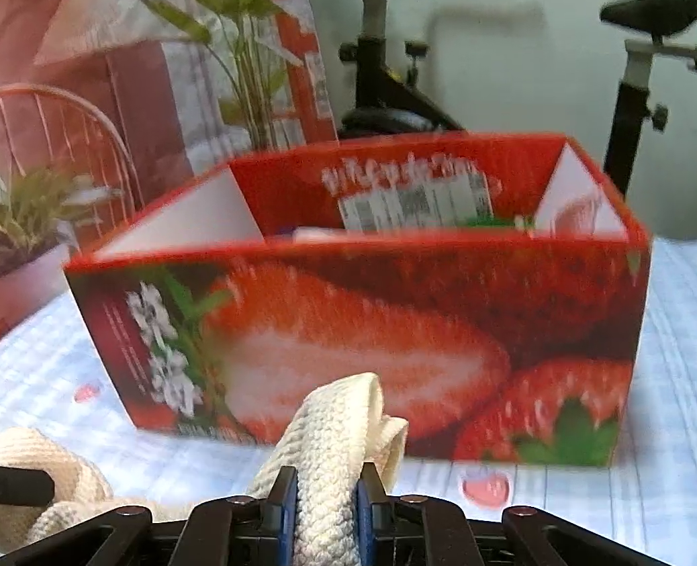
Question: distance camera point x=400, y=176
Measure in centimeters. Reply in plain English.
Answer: Point x=400, y=176 is at a depth of 41.6 cm.

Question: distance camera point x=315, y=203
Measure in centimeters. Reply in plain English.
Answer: Point x=315, y=203 is at a depth of 44.8 cm.

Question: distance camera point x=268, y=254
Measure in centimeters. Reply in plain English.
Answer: Point x=268, y=254 is at a depth of 22.1 cm.

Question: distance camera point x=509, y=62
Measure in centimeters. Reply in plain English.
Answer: Point x=509, y=62 is at a depth of 115.9 cm.

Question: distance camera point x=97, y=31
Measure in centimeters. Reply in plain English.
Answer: Point x=97, y=31 is at a depth of 62.3 cm.

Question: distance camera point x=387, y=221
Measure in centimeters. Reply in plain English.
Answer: Point x=387, y=221 is at a depth of 43.5 cm.

